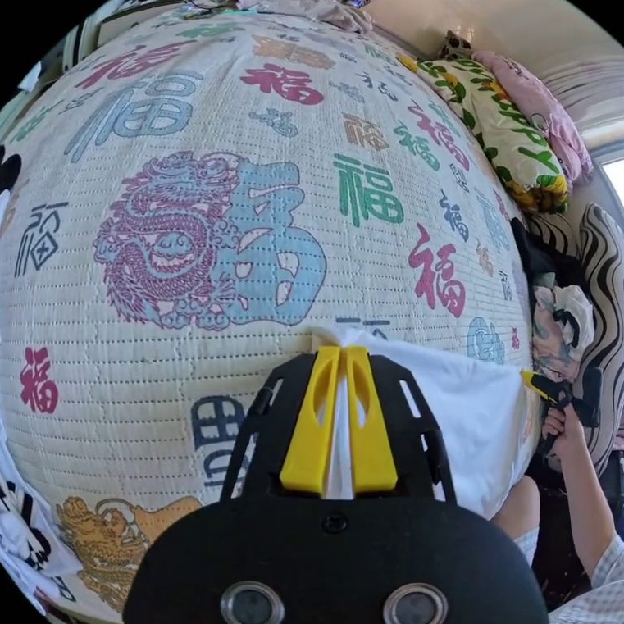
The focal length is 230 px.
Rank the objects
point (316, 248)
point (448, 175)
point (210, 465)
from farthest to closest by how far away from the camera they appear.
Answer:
point (448, 175) > point (316, 248) > point (210, 465)

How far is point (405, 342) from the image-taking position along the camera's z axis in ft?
0.702

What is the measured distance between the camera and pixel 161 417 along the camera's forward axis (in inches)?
5.11

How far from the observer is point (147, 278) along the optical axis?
145mm

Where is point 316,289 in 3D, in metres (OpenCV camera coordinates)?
(0.003, -0.019, 0.195)

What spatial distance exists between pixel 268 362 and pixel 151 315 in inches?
3.64

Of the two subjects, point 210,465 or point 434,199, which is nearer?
point 210,465

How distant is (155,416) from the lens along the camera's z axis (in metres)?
0.129

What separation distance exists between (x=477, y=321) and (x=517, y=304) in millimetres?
249

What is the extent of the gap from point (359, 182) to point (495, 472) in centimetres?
52.1

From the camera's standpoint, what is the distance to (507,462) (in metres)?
0.278

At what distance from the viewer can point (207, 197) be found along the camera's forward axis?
0.575 ft

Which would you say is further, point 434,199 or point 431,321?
point 434,199

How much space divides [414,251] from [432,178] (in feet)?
0.608

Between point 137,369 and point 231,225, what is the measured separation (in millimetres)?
129

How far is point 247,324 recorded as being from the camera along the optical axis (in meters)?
0.168

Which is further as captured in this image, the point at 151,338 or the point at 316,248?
the point at 316,248

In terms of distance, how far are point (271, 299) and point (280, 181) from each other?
120 millimetres

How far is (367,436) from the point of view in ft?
0.220

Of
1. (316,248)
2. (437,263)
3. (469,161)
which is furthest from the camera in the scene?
(469,161)

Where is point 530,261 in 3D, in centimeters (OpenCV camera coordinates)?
(61.9, -17.1, 46.3)

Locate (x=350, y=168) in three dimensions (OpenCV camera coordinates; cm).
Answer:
(4.1, -17.4, 24.7)

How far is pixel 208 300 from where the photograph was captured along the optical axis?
160 mm
